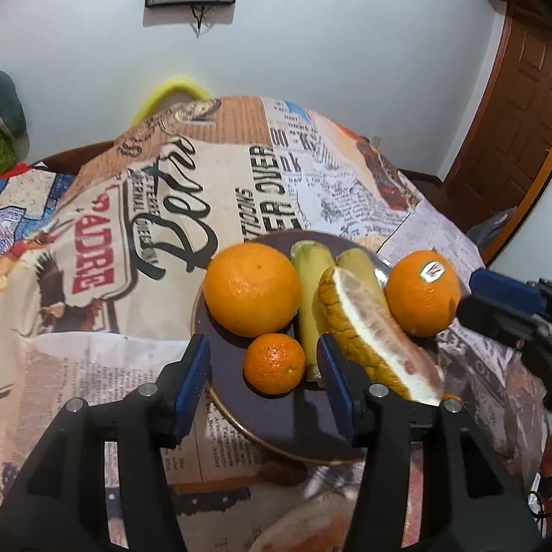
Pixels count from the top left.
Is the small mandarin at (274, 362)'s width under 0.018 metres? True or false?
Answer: False
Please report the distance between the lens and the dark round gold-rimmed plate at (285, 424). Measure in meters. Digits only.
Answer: 0.136
